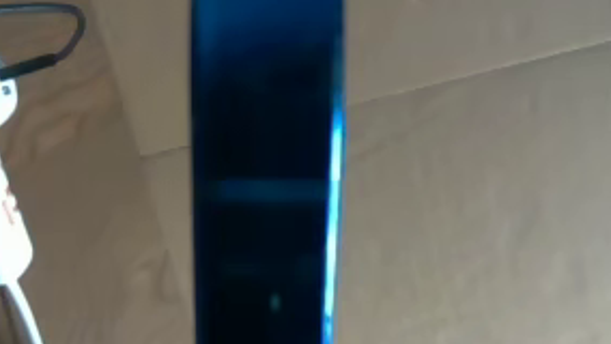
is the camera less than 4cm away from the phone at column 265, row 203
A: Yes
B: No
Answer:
B
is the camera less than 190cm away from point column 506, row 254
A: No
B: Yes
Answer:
B
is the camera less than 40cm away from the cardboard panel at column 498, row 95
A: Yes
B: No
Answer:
B
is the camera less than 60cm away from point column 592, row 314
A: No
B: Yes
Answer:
A
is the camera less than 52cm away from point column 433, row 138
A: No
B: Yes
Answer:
A
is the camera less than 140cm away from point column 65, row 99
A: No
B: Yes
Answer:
B
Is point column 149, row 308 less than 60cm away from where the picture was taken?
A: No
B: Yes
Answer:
A
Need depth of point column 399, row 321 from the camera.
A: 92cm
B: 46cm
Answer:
A
